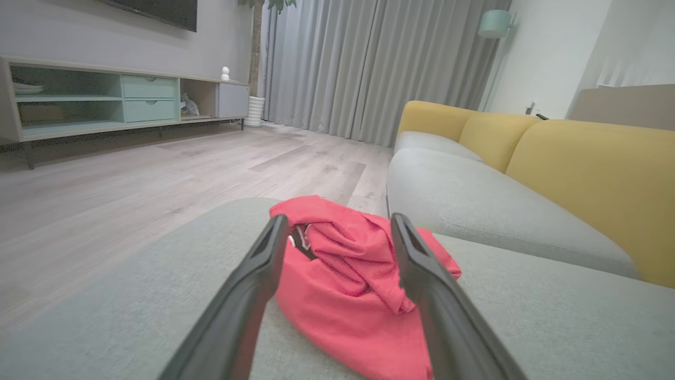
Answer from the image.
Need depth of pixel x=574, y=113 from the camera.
approx. 150 cm

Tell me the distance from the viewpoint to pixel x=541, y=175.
approx. 118 cm

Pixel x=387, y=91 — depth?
approx. 342 cm

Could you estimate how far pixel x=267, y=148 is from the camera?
approx. 233 cm

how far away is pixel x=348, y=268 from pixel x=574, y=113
approx. 198 cm

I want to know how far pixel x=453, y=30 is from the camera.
approx. 306 cm

